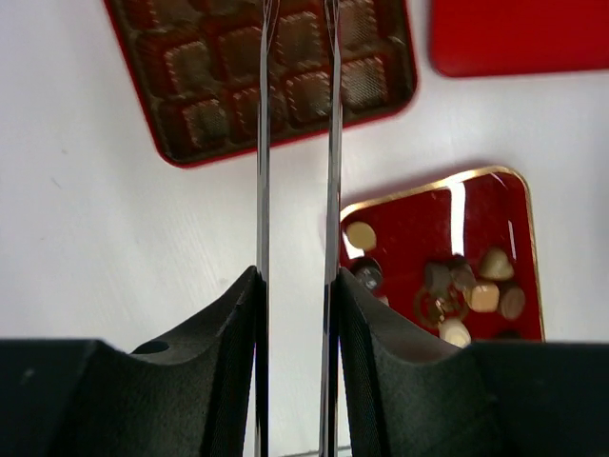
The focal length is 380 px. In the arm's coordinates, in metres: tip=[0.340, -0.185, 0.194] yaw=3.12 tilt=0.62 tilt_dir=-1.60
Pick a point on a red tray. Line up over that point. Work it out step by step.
Red tray: at (472, 211)
Where the gripper would land: (297, 198)
Offset right in the picture ≈ 0.151 m
Offset up in the picture ≈ -0.011 m
Picture right, in the arm's axes = (cos(yaw), sin(yaw)) = (cos(3.12), sin(3.12)) = (-1.000, 0.022)
Picture up, in the arm's axes = (-sin(yaw), cos(yaw)) = (-0.022, -1.000)
Move = offset right * picture right + offset up * picture up = 0.151 * (-1.000, 0.022) + (-0.011) * (-0.022, -1.000) = (-0.151, 0.014) m
Target = tip + move = (0.340, -0.185) + (-0.151, 0.014) = (0.189, -0.171) m
Distance to move = sqrt((-0.151)^2 + 0.014^2) = 0.152 m
Already lined up (within 0.02 m)? 0.152 >= 0.02, so no
